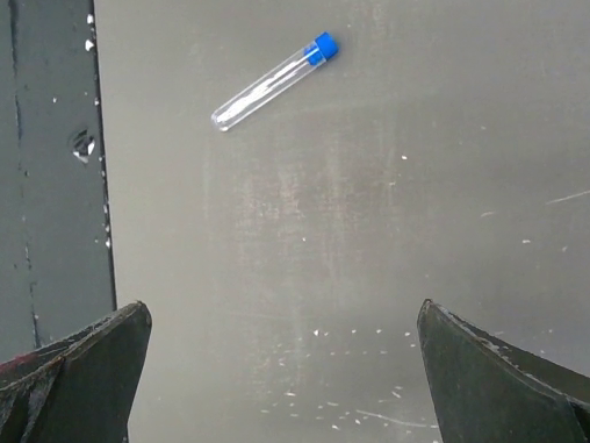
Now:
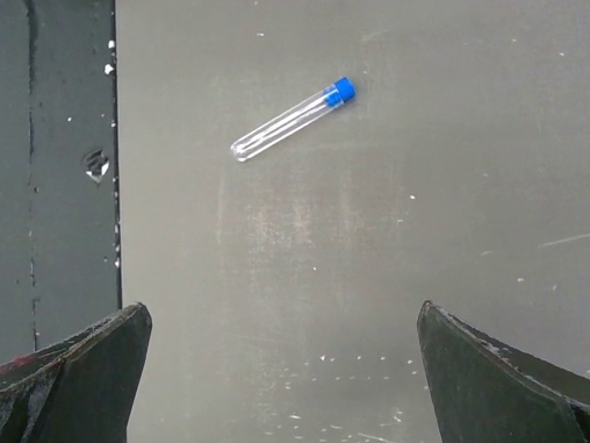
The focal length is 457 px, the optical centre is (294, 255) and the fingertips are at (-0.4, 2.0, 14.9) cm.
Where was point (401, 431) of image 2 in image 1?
[400, 408]
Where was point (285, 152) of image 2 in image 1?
[268, 118]
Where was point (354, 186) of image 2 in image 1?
[342, 149]
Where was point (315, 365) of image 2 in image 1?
[308, 340]
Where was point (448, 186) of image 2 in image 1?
[443, 143]
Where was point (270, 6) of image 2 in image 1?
out of view
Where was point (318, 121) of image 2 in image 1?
[301, 82]
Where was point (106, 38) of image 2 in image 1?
[84, 13]
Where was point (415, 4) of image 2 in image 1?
out of view
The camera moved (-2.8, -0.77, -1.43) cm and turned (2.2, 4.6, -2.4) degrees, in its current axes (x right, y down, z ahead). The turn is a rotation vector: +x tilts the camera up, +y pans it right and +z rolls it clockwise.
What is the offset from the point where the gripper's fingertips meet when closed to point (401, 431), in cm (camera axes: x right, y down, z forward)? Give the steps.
Same point in image 1: (400, 408)
Lens distortion: small
With the camera's turn undone = (400, 408) rotated by (-2.2, -4.6, 2.4) degrees = (356, 429)
Shift in x = 356 − 401 = -45 px
Pixels from centre = 356 − 294 = 62 px
Depth = (focal length × move right − pixels from centre × move ahead) / shift = (457 × (-2.8) − 62 × (-1.43)) / (-45) = (-1279.6 − (-88.66)) / (-45) = -1190.94 / (-45) = 26.5 cm
Right of the camera = (x − centre x) × depth / focal length = (401 − 294) × 26.5 / 457 = 6.2 cm
Down from the camera = (y − centre y) × depth / focal length = (431 − 255) × 26.5 / 457 = 10.2 cm
From the fingertips = (right, down, depth) − fingertips = (6.2, 10.2, 26.5) − (-0.4, 2.0, 14.9) = (6.6, 8.2, 11.6) cm
Between the fingers? no
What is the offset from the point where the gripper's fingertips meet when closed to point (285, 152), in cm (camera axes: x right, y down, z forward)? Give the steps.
Same point in image 1: (268, 118)
Lens distortion: small
With the camera's turn undone = (268, 118) rotated by (-2.2, -4.6, 2.4) degrees = (237, 134)
Shift in x = 237 − 285 = -48 px
Pixels from centre = 237 − 294 = -57 px
Depth = (focal length × move right − pixels from centre × move ahead) / shift = (457 × (-2.8) − (-57) × (-1.43)) / (-48) = (-1279.6 − 81.51) / (-48) = -1361.11 / (-48) = 28.4 cm
Right of the camera = (x − centre x) × depth / focal length = (285 − 294) × 28.4 / 457 = -0.6 cm
Down from the camera = (y − centre y) × depth / focal length = (152 − 255) × 28.4 / 457 = -6.4 cm
From the fingertips = (right, down, depth) − fingertips = (-0.6, -6.4, 28.4) − (-0.4, 2.0, 14.9) = (-0.2, -8.4, 13.5) cm
Between the fingers? no
